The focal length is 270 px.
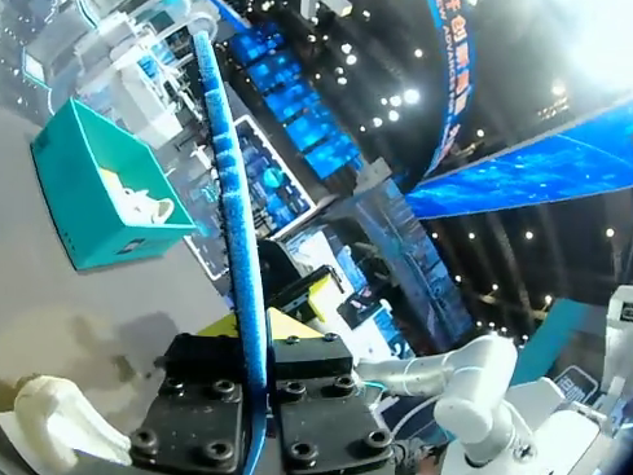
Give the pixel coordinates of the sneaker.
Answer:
[62,419]

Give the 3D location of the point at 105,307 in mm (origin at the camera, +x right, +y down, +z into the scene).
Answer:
(-350, 132, 355)

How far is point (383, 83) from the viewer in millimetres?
4821

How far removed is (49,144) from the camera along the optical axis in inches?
11.81

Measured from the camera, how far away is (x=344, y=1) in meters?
3.750

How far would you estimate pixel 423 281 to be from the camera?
284.2 cm

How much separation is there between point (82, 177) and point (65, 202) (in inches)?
2.30

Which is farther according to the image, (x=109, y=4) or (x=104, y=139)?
(x=109, y=4)

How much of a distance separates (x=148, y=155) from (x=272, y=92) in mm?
6178

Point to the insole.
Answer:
[236, 225]

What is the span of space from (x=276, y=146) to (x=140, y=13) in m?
4.656

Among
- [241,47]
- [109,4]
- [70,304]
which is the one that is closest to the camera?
[70,304]

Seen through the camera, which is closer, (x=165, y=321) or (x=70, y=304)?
(x=70, y=304)

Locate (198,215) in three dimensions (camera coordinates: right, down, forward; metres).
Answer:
(-2.095, -0.374, 4.569)

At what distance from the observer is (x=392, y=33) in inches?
149.66

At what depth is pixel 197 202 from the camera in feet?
15.531

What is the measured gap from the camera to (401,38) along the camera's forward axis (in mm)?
3755

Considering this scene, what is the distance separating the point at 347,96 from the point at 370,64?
1184 mm

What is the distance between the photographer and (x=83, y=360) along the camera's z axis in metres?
0.244
